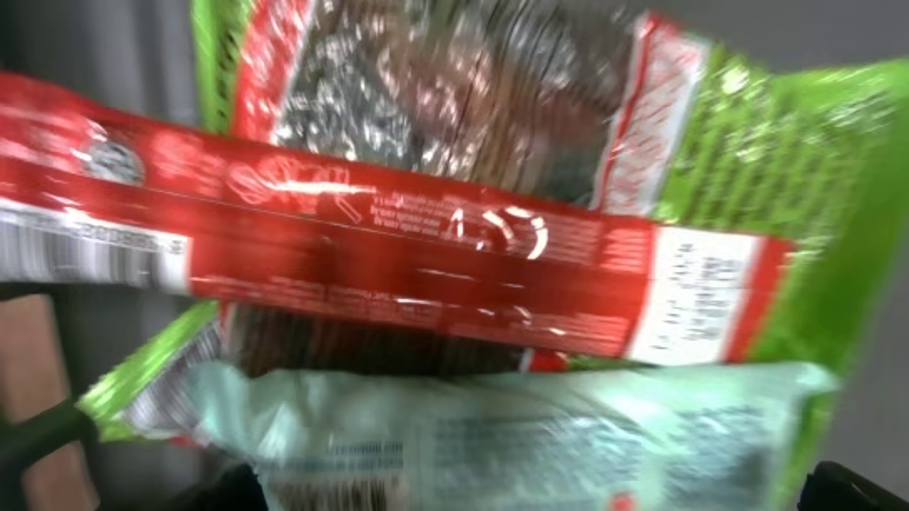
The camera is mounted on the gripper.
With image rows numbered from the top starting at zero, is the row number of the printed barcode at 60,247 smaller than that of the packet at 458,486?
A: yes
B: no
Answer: A
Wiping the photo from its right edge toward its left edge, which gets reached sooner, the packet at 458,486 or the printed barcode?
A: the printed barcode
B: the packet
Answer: B
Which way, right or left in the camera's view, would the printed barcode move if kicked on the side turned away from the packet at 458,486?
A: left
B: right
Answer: B
